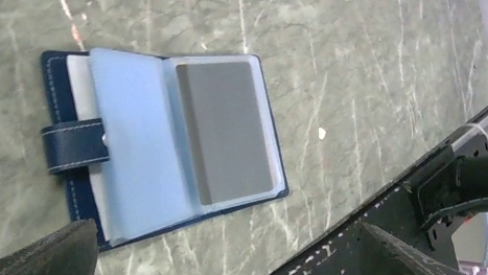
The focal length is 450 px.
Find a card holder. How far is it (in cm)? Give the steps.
Location: (145, 110)
Edges: (139, 55), (179, 227)
Span in the image = √((179 - 139)² + (227 - 55)²) = 177 px
True span ≈ 9.7 cm
Distance from the camera = focal length · true span / span in the image = 450 · 9.7 / 177 = 24.7 cm
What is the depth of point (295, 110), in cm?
35.6
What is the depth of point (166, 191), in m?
0.25
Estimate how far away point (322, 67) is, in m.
0.38
